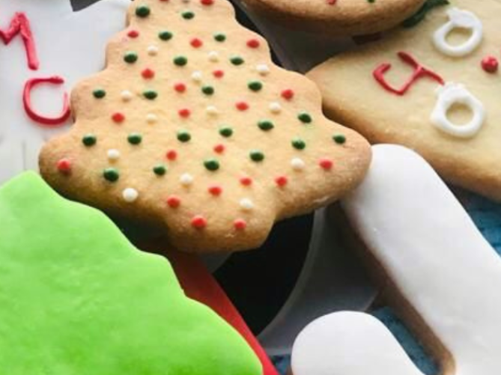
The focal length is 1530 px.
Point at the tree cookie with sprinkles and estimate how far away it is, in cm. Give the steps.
Pixel: (198, 127)
Edge pixels: (82, 82), (354, 184)
Size in pixels = √((354 − 82)² + (184 − 82)²) = 290 px
True size ≈ 7.8 cm
Distance from the camera = focal length × true size / size in pixels = 1530 × 7.8 / 290 = 41.2 cm
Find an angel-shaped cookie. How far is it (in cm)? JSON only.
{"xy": [16, 86], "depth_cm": 42.6}
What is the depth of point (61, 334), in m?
0.38
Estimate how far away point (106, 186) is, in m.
0.40
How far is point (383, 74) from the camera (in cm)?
43.7
